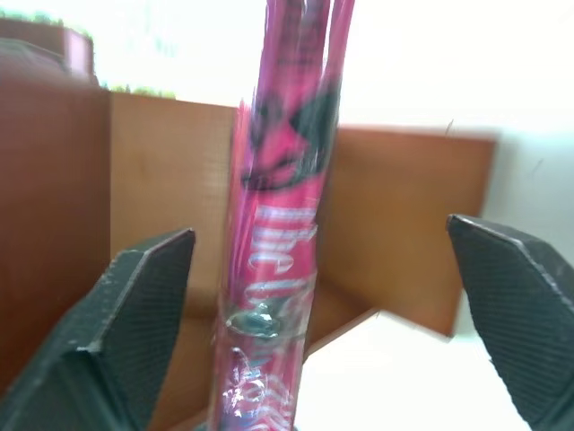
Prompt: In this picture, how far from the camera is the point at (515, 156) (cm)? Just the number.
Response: 22.4

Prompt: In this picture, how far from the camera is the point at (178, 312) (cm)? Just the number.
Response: 9.0

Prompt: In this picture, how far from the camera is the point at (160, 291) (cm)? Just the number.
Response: 7.8

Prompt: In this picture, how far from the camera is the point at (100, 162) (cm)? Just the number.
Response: 21.5

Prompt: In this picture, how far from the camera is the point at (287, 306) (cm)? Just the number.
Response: 9.2

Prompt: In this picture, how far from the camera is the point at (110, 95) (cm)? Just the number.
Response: 21.8

